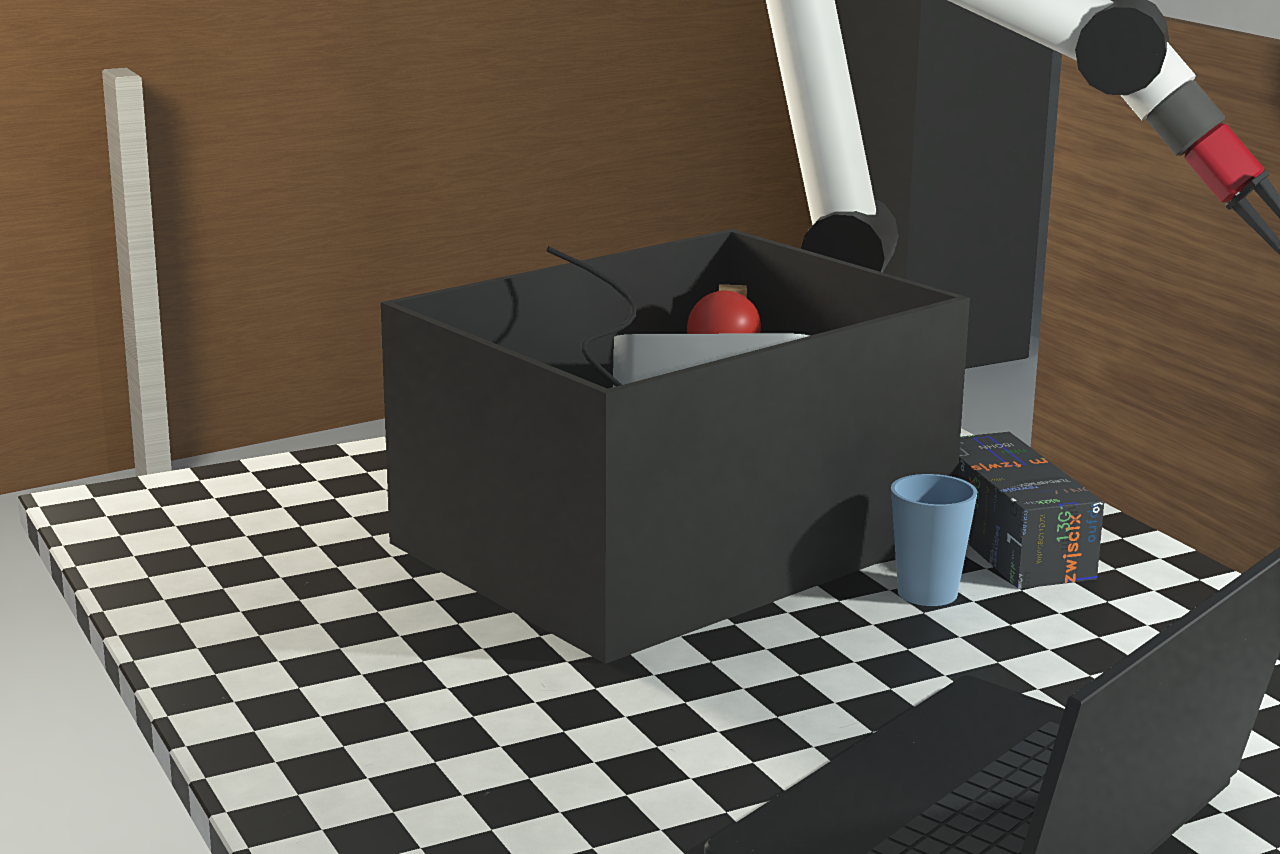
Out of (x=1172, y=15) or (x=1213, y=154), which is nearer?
(x=1213, y=154)

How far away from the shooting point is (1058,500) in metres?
1.672

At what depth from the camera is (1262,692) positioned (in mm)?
1340

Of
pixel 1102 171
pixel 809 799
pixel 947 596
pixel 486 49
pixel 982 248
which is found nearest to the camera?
pixel 809 799

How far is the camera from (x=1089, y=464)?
233.5 cm

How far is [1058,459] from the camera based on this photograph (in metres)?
2.386

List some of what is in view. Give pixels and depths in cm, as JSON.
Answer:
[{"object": "box", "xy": [1029, 513], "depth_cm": 165.4}]

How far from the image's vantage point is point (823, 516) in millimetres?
1662

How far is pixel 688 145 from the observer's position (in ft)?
15.628

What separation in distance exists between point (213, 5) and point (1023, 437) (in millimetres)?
1959

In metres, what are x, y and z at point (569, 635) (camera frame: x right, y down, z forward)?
(-0.055, 0.164, 1.571)

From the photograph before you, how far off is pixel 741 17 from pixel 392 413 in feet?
10.546

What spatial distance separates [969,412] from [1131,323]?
236.9 cm

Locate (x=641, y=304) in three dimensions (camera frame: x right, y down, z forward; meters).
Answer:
(0.001, -0.114, 1.864)

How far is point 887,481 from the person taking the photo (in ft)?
5.589

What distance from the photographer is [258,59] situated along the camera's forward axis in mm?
4103

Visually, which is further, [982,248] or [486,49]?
[982,248]

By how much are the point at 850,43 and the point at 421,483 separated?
129.95 inches
